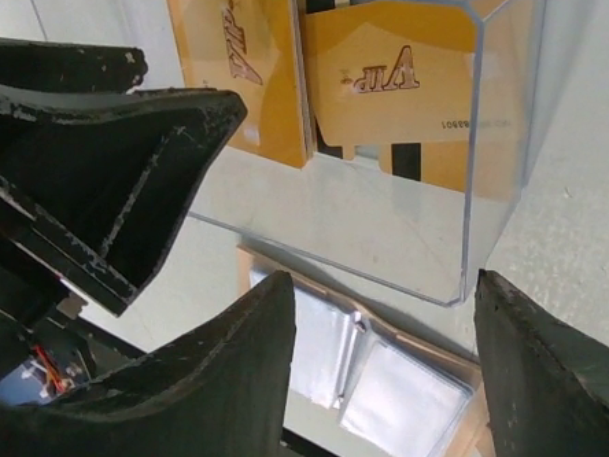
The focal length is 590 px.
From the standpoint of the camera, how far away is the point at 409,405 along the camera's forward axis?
0.313 m

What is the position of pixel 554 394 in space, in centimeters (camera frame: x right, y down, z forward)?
(3.3, 2.2, 7.5)

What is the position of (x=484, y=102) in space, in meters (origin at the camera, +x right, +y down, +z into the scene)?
(0.063, -0.044, 0.197)

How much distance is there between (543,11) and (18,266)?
0.561 feet

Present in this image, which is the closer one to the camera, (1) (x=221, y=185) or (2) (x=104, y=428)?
(2) (x=104, y=428)

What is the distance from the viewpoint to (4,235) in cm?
15.8

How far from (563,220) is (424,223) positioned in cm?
6.0

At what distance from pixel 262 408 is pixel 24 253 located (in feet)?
0.322

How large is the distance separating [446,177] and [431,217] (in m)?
0.027

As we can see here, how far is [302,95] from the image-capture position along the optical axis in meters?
0.233

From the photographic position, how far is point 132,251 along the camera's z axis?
0.634 ft

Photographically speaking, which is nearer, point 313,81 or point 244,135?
point 313,81

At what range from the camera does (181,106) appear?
0.195 m

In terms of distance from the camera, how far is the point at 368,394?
1.080 ft

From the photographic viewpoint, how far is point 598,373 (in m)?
0.078

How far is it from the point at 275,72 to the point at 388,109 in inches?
1.80

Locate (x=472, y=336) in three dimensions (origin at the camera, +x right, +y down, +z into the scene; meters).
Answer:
(0.080, 0.051, 0.272)

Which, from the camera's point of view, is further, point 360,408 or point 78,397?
point 360,408

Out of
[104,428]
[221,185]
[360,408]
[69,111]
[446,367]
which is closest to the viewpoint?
[104,428]

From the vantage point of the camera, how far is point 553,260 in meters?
0.222

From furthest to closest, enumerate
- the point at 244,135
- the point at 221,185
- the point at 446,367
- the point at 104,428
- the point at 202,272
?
the point at 202,272
the point at 221,185
the point at 446,367
the point at 244,135
the point at 104,428

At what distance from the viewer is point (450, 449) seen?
1.073ft
